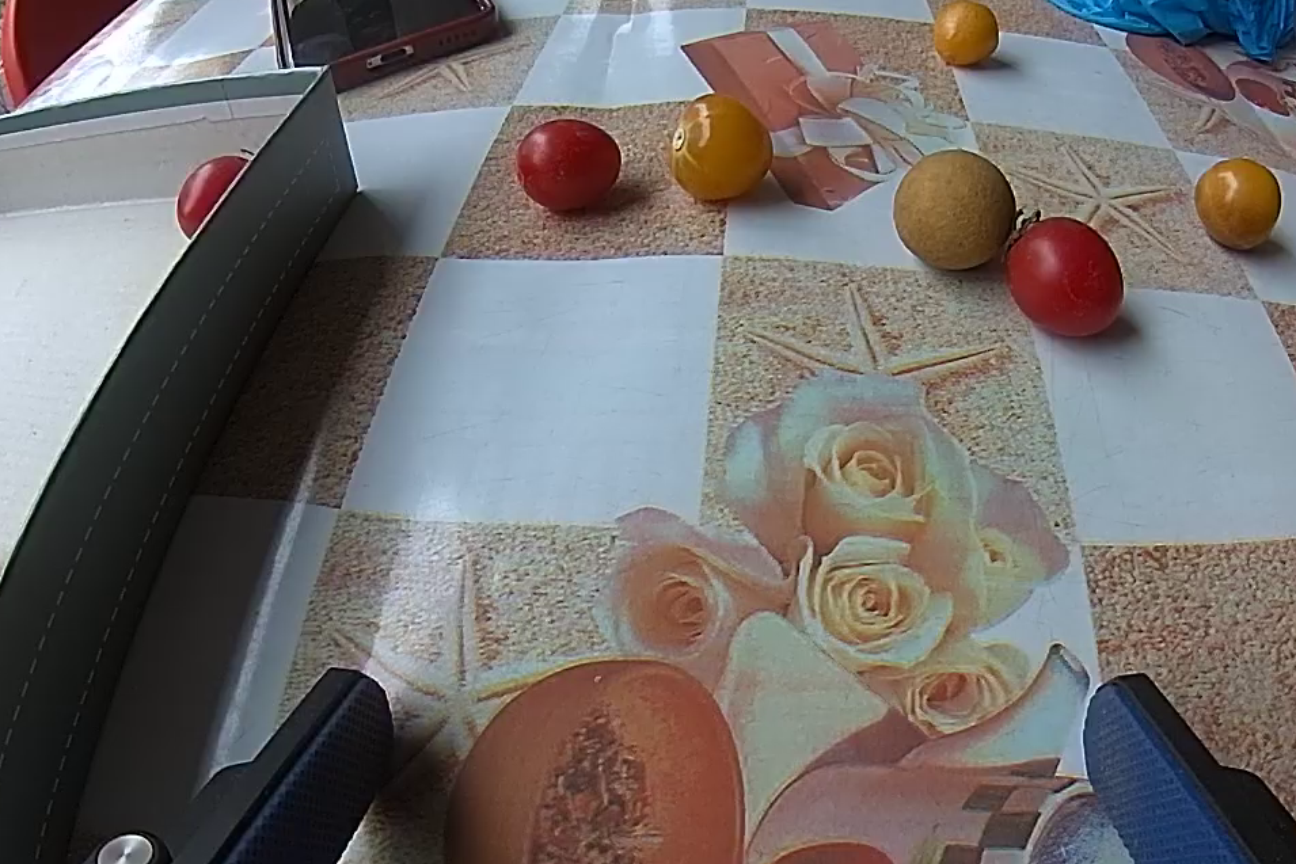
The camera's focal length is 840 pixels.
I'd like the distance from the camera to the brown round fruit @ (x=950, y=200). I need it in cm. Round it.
15
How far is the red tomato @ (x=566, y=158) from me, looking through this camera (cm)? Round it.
17
